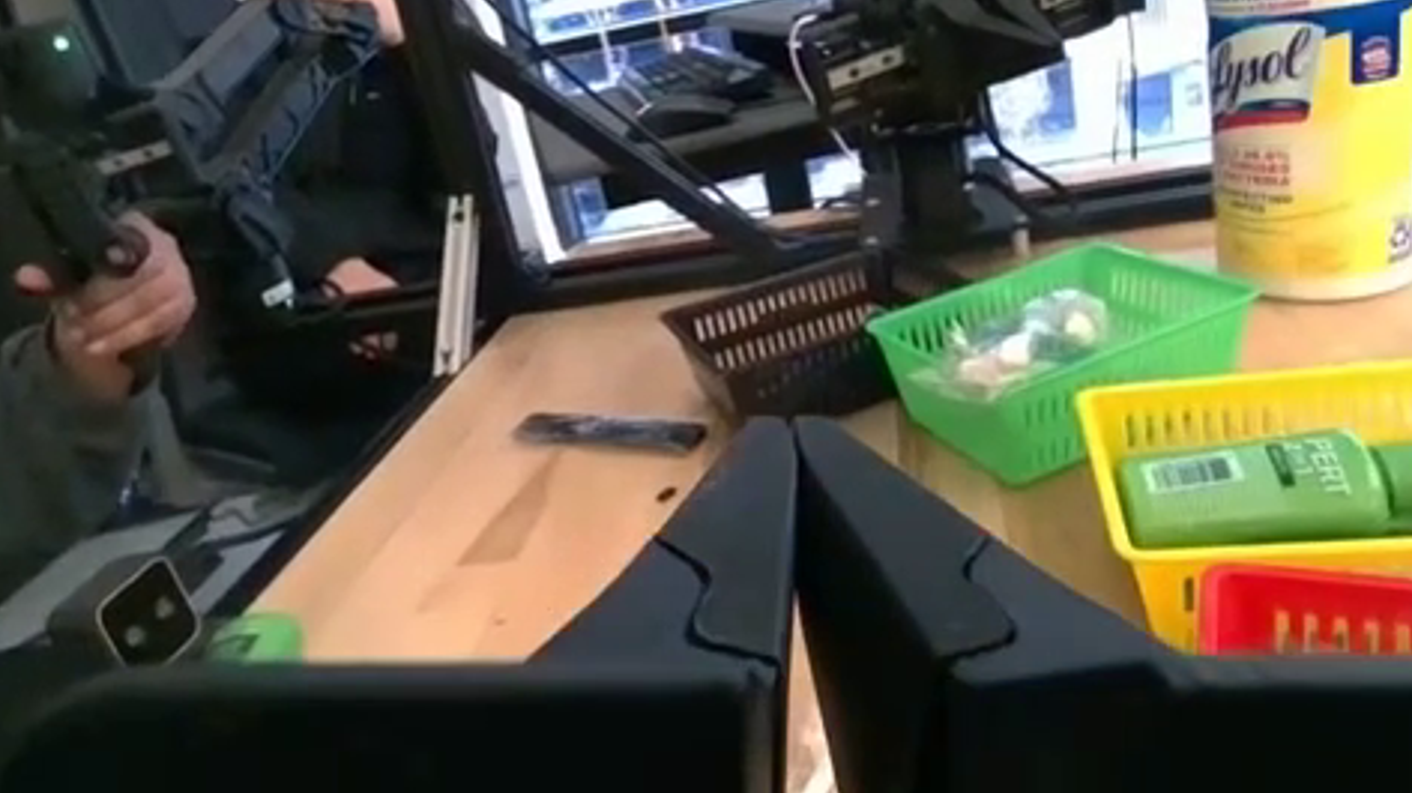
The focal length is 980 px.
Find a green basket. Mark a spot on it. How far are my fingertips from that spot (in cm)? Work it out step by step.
Where the fingertips would meet: at (805, 453), depth ~ 10.9 cm
Green basket: at (1165, 294), depth ~ 49.4 cm
Ahead = object depth - fingertip depth = 49.4 - 10.9 = 38.5 cm
Right of the fingertips ~ 22.0 cm
Down from the fingertips ~ -1.5 cm
Straight-line distance = sqrt(ahead**2 + right**2 + down**2) = sqrt(38.5**2 + 22.0**2 + (-1.5)**2) = 44.4 cm
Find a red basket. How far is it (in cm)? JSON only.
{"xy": [1272, 611], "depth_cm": 27.1}
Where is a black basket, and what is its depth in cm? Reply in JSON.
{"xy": [788, 378], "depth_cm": 52.2}
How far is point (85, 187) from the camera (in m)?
0.638
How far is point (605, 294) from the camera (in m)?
0.814
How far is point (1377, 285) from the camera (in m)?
0.538
